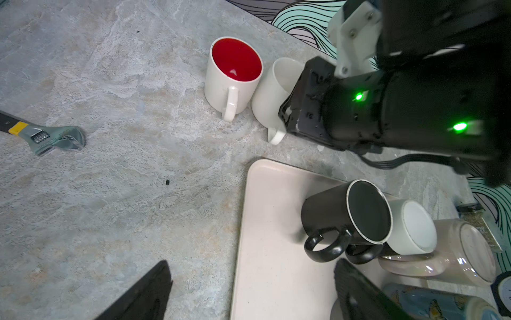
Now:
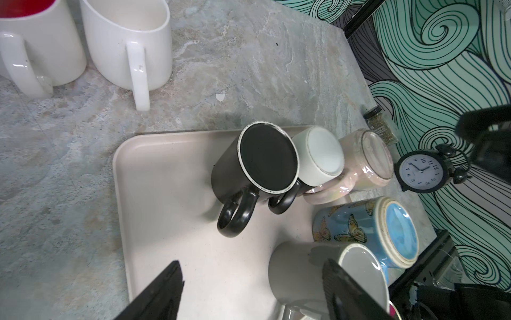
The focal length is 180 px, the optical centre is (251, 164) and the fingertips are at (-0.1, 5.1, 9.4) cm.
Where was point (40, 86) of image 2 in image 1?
[232, 116]
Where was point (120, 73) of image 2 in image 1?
[266, 116]
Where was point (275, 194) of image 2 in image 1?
[362, 243]
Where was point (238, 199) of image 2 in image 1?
[324, 234]
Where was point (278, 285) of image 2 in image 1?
out of view
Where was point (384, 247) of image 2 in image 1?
out of view
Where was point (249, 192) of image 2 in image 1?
[345, 231]
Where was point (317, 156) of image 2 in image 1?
[410, 226]
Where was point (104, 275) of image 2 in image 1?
[222, 245]
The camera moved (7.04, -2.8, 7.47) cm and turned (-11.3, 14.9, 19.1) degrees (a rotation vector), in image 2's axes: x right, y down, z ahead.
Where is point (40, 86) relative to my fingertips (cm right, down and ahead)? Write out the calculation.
In image 1: (232, 116)
Lens distortion: small
With the camera's turn undone = (232, 116) rotated by (11.3, -14.9, -19.1) degrees = (155, 89)
Disparity in x = 155 - 40 = 115 px
Pixels from centre = 155 - 251 = -96 px
Depth = (focal length * move right - pixels from centre * move ahead) / disparity = (180 * 7.04 - (-96) * 7.47) / 115 = (1267.2 - (-717.12)) / 115 = 1984.32 / 115 = 17.3 cm
Right of the camera ~ -20.4 cm
Down from the camera ~ -7.1 cm
From the fingertips = (right, down, depth) - fingertips = (-20.4, -7.1, 17.3) - (-0.1, 5.1, 9.4) = (-20.3, -12.2, 7.9) cm
Would closing now pinch that exact spot? no
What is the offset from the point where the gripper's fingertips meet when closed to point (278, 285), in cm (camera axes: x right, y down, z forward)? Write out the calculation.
In image 1: out of view, so can't triangulate
Depth by eye ~ 23.3 cm
Right of the camera ~ 3.5 cm
Down from the camera ~ 14.6 cm
From the fingertips = (right, down, depth) - fingertips = (3.5, 14.6, 23.3) - (-0.1, 5.1, 9.4) = (3.6, 9.5, 13.9) cm
Would closing now pinch that exact spot? no
